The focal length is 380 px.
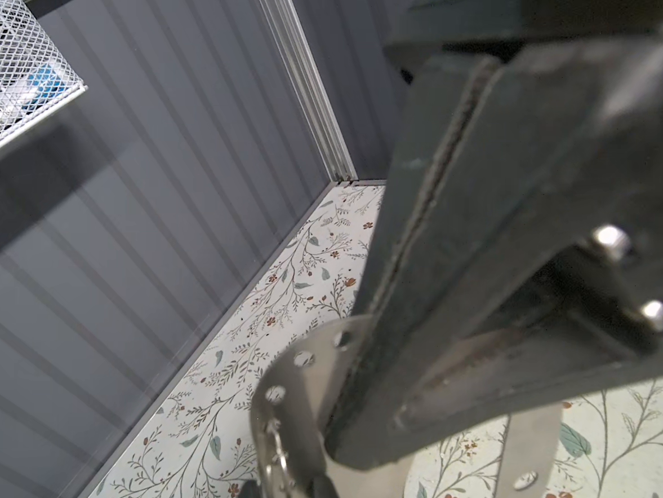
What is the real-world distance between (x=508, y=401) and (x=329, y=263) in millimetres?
516

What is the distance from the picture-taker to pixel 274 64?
683 mm

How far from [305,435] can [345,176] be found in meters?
0.760

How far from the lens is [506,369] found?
3.33 inches

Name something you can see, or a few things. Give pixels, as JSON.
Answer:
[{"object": "keyring", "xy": [284, 490]}]

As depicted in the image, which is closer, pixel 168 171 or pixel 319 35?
pixel 168 171

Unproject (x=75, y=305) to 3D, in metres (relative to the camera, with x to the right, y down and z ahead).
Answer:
(-0.335, 0.069, 0.452)

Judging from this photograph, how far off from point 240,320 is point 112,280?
19.3cm

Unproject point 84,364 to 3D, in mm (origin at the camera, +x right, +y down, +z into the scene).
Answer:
(-335, 146, 465)

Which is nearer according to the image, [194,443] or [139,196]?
[194,443]

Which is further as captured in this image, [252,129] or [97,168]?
[252,129]

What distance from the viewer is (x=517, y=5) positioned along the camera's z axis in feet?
0.226

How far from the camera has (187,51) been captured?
55.2 cm

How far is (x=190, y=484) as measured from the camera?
39.9 cm

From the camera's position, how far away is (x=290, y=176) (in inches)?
28.97

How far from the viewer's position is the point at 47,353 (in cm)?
42.9

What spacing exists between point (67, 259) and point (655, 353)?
1.763 ft

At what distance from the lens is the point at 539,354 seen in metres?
0.085
